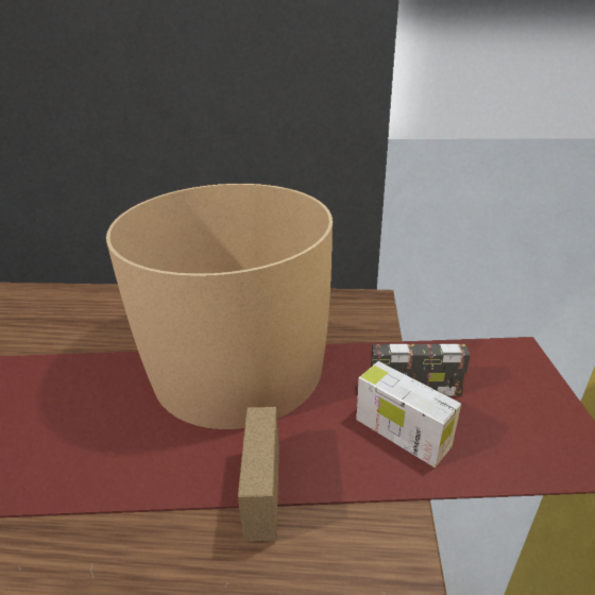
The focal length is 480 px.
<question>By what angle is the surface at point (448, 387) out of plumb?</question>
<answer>0°</answer>
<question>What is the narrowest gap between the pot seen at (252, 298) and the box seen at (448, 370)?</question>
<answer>48 millimetres</answer>
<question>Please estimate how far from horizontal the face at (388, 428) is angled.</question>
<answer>90°</answer>
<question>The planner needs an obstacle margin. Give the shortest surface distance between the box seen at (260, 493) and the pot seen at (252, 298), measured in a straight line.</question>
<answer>24 millimetres</answer>
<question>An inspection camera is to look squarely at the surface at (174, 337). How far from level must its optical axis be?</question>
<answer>2°</answer>
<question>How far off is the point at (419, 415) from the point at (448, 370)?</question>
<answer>89 millimetres</answer>
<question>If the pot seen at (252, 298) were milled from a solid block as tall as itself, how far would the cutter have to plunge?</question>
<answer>174 millimetres</answer>
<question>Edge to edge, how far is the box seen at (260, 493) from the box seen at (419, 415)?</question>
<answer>83 millimetres</answer>
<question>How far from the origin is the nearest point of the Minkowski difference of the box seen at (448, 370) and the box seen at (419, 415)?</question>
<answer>10 millimetres</answer>
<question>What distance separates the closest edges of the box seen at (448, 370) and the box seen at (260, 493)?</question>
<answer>116 millimetres</answer>
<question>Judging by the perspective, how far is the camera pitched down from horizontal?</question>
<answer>32°</answer>
